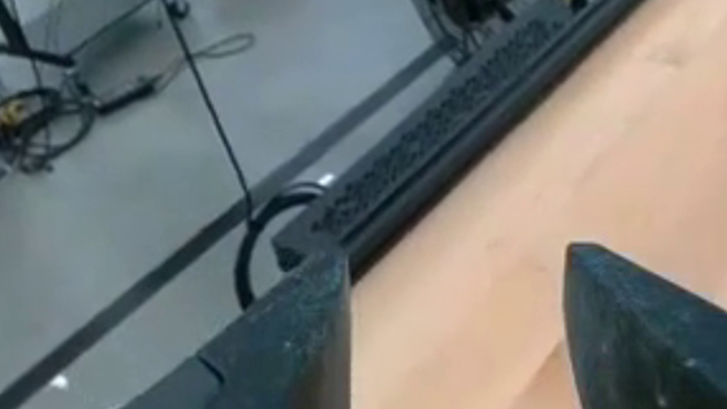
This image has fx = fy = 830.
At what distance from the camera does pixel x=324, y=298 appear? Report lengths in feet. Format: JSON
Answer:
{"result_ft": 0.3}
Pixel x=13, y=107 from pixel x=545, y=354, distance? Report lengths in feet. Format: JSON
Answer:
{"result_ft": 8.4}
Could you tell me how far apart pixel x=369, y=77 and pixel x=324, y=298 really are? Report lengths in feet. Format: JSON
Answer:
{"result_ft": 7.4}
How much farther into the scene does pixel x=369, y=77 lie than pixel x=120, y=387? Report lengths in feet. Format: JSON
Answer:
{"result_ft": 2.3}
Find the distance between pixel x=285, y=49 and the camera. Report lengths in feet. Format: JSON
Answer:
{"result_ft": 8.5}
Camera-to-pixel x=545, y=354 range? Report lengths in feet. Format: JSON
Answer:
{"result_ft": 1.3}
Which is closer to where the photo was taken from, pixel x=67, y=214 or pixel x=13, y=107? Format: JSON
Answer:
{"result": "pixel x=67, y=214"}
